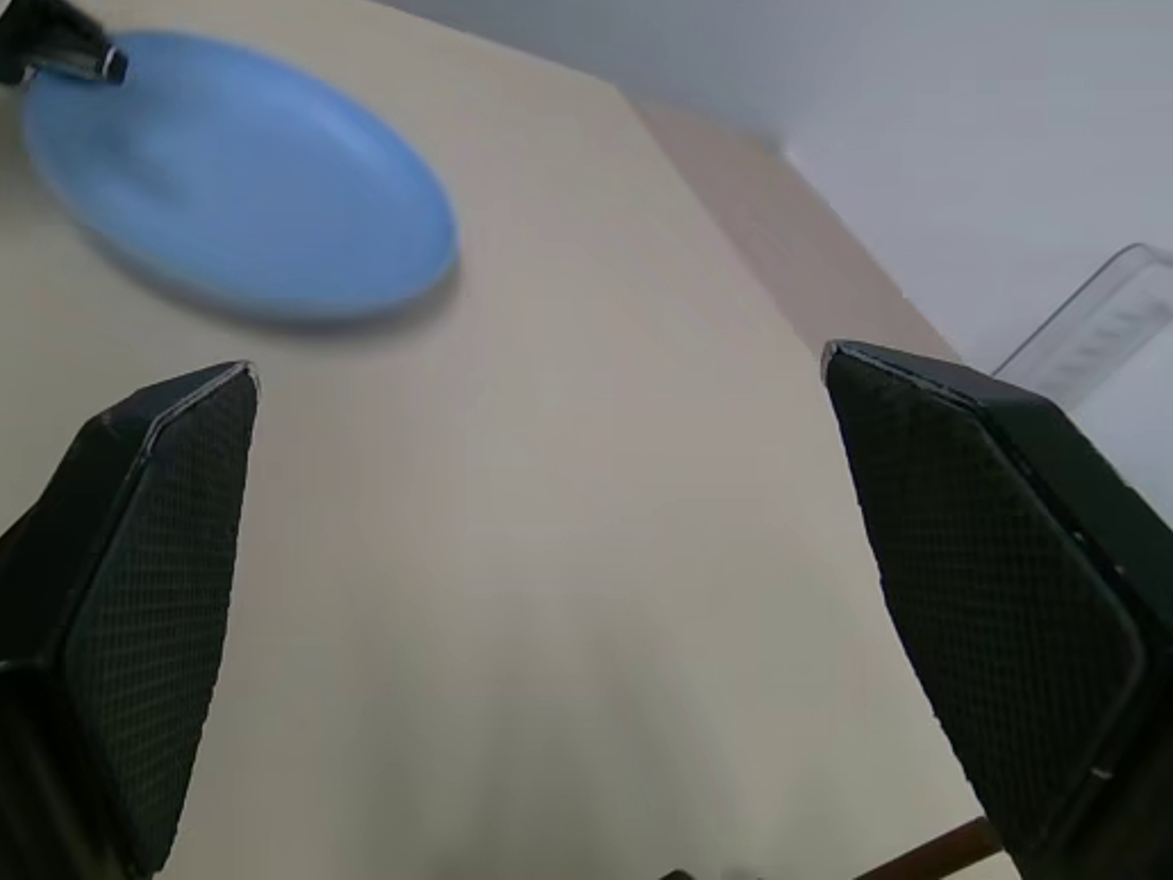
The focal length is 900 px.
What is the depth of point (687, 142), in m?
0.76
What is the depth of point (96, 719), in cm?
6.1
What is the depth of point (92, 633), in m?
0.06
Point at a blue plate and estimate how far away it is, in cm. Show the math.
Location: (246, 185)
Opposite edges: (36, 78), (436, 278)
Size in pixels = √((436 − 36)² + (278 − 78)²) = 447 px
Actual size ≈ 19.3 cm
Depth = focal length × actual size / size in pixels = 900 × 19.3 / 447 = 38.9 cm
